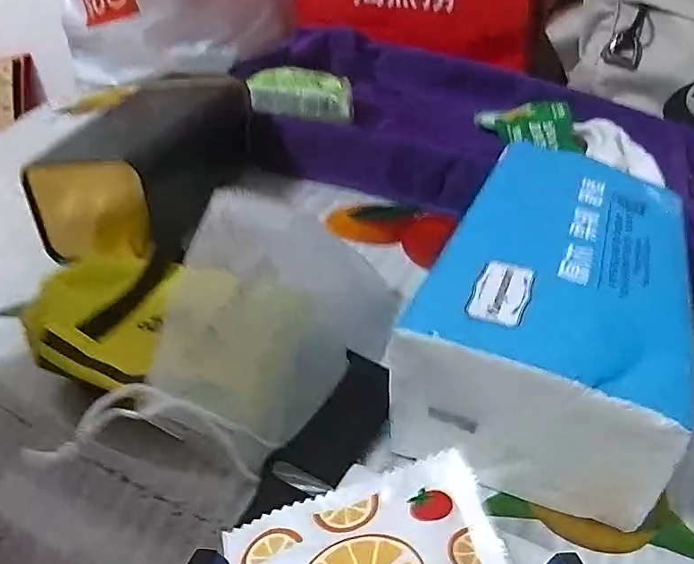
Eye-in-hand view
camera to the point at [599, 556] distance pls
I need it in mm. Somewhere near 140 mm.
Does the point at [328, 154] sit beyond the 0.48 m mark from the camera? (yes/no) no
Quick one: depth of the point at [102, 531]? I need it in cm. Roughly 15.1 cm from the viewpoint.
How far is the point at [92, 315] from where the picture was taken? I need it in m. The camera is 0.198 m from the point at [92, 315].
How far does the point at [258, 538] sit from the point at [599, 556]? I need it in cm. Somewhere around 10.5 cm.
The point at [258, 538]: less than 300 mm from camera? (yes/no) yes
